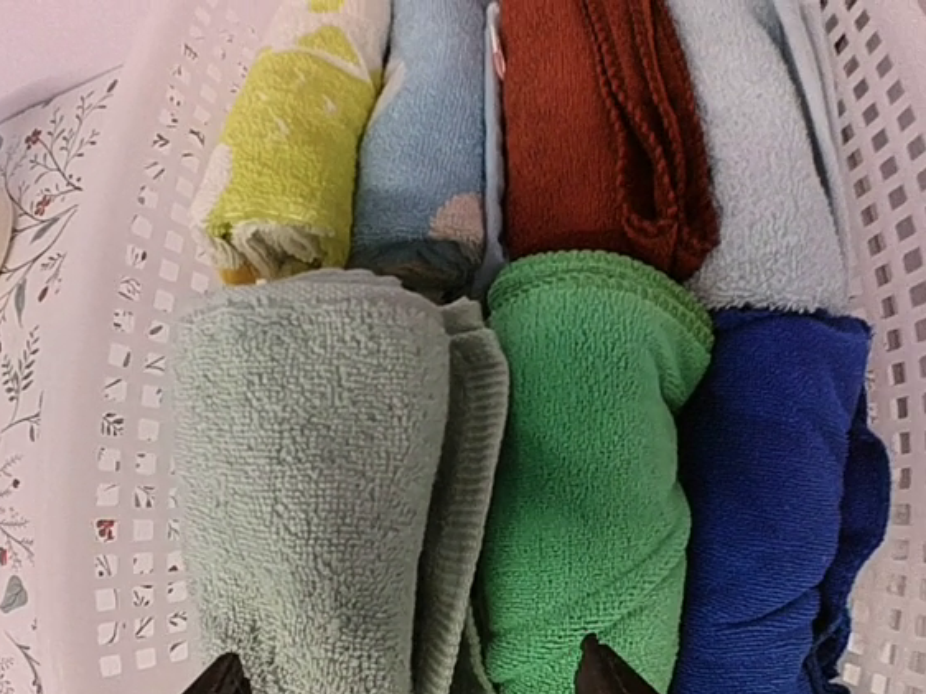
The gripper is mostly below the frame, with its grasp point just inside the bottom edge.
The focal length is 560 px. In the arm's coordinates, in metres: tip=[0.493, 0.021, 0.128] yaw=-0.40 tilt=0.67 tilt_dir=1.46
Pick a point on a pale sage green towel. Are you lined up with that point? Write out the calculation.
Pale sage green towel: at (322, 495)
Going straight down, the gripper lands at: (440, 642)
Offset right in the image ≈ -0.020 m
Offset up in the image ≈ 0.035 m
Image right, in the arm's axes = (cos(yaw), sin(yaw)) = (cos(-0.40), sin(-0.40)) = (0.921, -0.389)
Image up, in the arm's axes = (-sin(yaw), cos(yaw)) = (0.389, 0.921)
Move = offset right × image right + offset up × image up = -0.020 × (0.921, -0.389) + 0.035 × (0.389, 0.921) = (-0.005, 0.040) m
Goal = tip + move = (0.493, 0.021) + (-0.005, 0.040) = (0.488, 0.061) m
Distance to move = √((-0.005)² + 0.040²) = 0.040 m
Lined up (within 0.02 m)? 0.040 ≥ 0.02, so no
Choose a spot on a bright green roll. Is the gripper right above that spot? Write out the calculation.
Bright green roll: at (585, 478)
Going straight down, the gripper lands at: (440, 642)
Offset right in the image ≈ 0.034 m
Offset up in the image ≈ 0.037 m
Image right, in the arm's axes = (cos(yaw), sin(yaw)) = (cos(-0.40), sin(-0.40)) = (0.921, -0.389)
Image up, in the arm's axes = (-sin(yaw), cos(yaw)) = (0.389, 0.921)
Move = offset right × image right + offset up × image up = 0.034 × (0.921, -0.389) + 0.037 × (0.389, 0.921) = (0.046, 0.021) m
Goal = tip + move = (0.493, 0.021) + (0.046, 0.021) = (0.539, 0.042) m
Distance to move = √(0.046² + 0.021²) = 0.051 m
Lined up (within 0.02 m)? 0.051 ≥ 0.02, so no
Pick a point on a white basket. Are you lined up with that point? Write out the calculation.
White basket: at (122, 412)
Going straight down, the gripper lands at: (440, 642)
Offset right in the image ≈ -0.093 m
Offset up in the image ≈ 0.058 m
Image right, in the arm's axes = (cos(yaw), sin(yaw)) = (cos(-0.40), sin(-0.40)) = (0.921, -0.389)
Image up, in the arm's axes = (-sin(yaw), cos(yaw)) = (0.389, 0.921)
Move = offset right × image right + offset up × image up = -0.093 × (0.921, -0.389) + 0.058 × (0.389, 0.921) = (-0.063, 0.090) m
Goal = tip + move = (0.493, 0.021) + (-0.063, 0.090) = (0.430, 0.111) m
Distance to move = √((-0.063)² + 0.090²) = 0.110 m
Lined up (within 0.02 m)? 0.110 ≥ 0.02, so no
